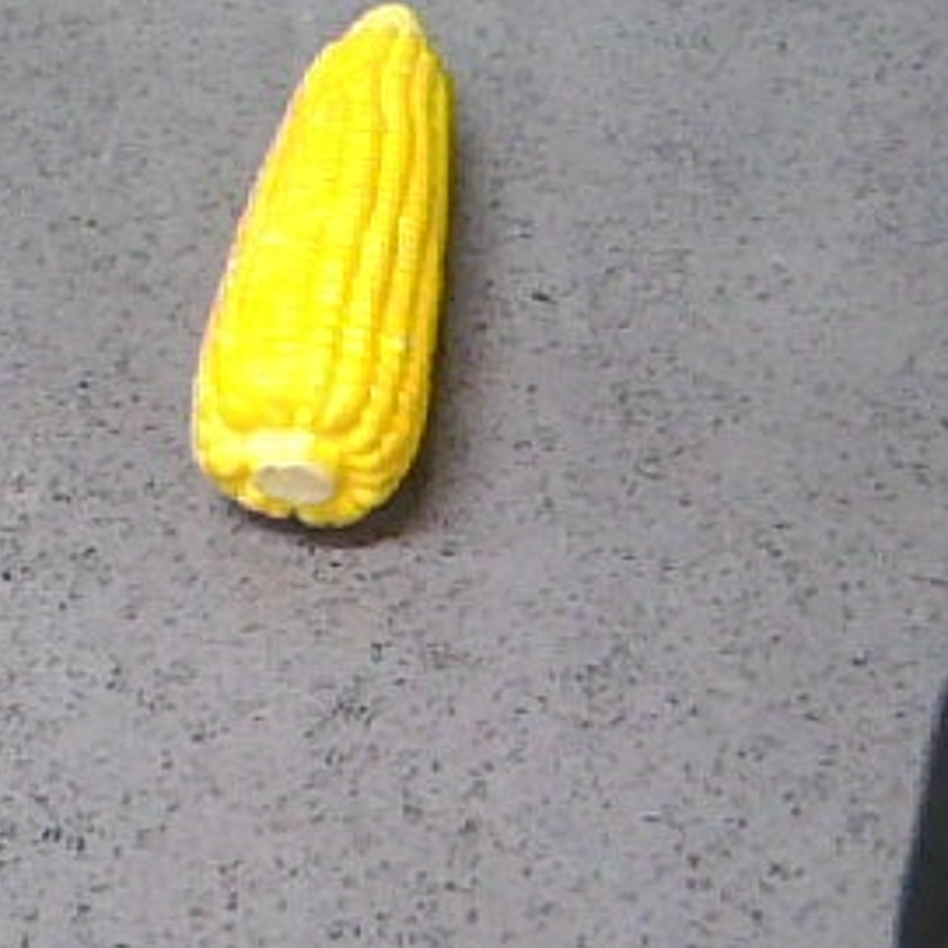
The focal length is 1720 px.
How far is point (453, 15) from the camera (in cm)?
53.3
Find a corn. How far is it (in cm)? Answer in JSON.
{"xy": [309, 404], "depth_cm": 35.6}
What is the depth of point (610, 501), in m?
0.39
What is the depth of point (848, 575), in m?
0.37
